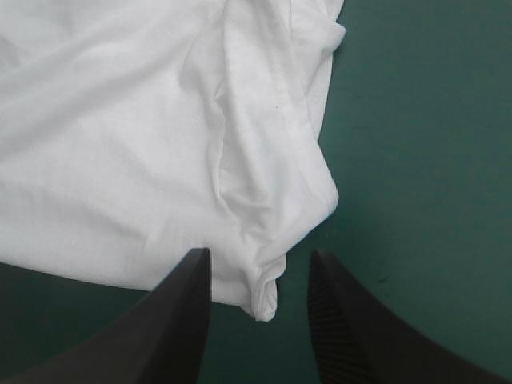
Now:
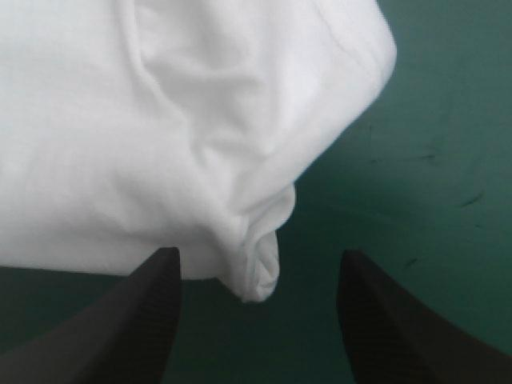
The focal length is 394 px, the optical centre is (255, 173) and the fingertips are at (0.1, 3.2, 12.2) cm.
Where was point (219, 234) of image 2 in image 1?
[248, 274]
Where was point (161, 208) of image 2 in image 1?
[223, 260]
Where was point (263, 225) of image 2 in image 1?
[269, 275]
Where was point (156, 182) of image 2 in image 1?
[222, 248]
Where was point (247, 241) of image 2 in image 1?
[260, 281]
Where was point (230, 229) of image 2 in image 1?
[253, 272]
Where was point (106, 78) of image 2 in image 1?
[202, 198]
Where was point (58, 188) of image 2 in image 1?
[176, 247]
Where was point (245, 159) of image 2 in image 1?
[263, 241]
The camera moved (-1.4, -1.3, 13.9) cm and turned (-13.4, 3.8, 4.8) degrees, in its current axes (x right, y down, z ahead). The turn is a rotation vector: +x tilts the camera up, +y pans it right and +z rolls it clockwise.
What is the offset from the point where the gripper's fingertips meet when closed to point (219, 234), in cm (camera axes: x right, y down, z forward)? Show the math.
Match in image 1: (248, 274)
Lens distortion: small
With the camera's turn undone = (248, 274) rotated by (13.4, -3.8, -4.8) degrees = (227, 181)
Disparity in y = 181 - 234 = -53 px
Pixels from centre = 181 - 173 = 8 px
Depth = (focal length * move down - pixels from centre * move ahead) / disparity = (394 * (-1.3) - 8 * 13.9) / (-53) = (-512.2 - 111.2) / (-53) = -623.4 / (-53) = 11.8 cm
Right of the camera = (x - centre x) * depth / focal length = (219 - 255) * 11.8 / 394 = -1.1 cm
Down from the camera = (y - centre y) * depth / focal length = (234 - 173) * 11.8 / 394 = 1.8 cm
From the fingertips = (right, down, depth) - fingertips = (-1.1, 1.8, 11.8) - (0.1, 3.2, 12.2) = (-1.2, -1.4, -0.4) cm
Between the fingers? maybe
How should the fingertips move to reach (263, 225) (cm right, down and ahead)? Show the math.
Match in image 1: (269, 275)
Lens distortion: small
With the camera's turn undone = (269, 275) rotated by (13.4, -3.8, -4.8) degrees = (247, 180)
Disparity in y = 180 - 225 = -45 px
Pixels from centre = 180 - 173 = 7 px
Depth = (focal length * move down - pixels from centre * move ahead) / disparity = (394 * (-1.3) - 7 * 13.9) / (-45) = (-512.2 - 97.3) / (-45) = -609.5 / (-45) = 13.5 cm
Right of the camera = (x - centre x) * depth / focal length = (263 - 255) * 13.5 / 394 = 0.3 cm
Down from the camera = (y - centre y) * depth / focal length = (225 - 173) * 13.5 / 394 = 1.8 cm
From the fingertips = (right, down, depth) - fingertips = (0.3, 1.8, 13.5) - (0.1, 3.2, 12.2) = (0.2, -1.4, 1.3) cm
Between the fingers? no
